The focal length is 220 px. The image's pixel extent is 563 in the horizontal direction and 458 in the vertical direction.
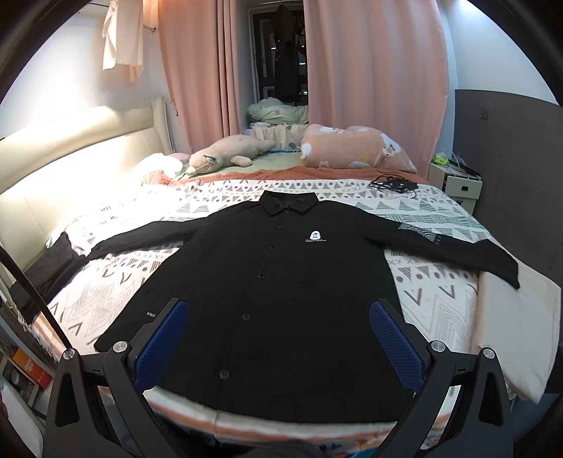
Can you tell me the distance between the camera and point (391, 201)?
0.675m

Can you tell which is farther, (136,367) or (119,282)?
(119,282)

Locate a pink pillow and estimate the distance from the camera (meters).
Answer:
(355,148), 1.019 meters

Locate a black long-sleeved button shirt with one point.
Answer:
(281,288)

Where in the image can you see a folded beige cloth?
(517, 323)

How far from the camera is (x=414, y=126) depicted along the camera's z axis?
47.62 inches

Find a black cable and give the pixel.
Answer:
(393, 185)

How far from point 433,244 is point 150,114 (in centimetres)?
182.2

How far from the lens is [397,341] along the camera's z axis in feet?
0.256

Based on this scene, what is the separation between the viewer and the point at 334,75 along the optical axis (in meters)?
1.079

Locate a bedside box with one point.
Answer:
[457, 185]

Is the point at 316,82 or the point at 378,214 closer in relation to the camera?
the point at 378,214

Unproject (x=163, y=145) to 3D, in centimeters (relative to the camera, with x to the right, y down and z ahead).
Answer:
(-86.3, -70.3, 142.8)

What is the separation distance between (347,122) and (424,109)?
64.8cm

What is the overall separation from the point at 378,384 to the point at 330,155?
1.053 m

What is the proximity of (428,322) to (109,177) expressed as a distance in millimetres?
1423

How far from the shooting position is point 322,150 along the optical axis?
105.0 centimetres

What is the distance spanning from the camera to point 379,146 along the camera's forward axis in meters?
0.993

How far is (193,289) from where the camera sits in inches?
14.40

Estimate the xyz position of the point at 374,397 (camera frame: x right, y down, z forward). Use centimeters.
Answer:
(11.0, 17.8, 17.5)

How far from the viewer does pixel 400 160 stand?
97.6 centimetres
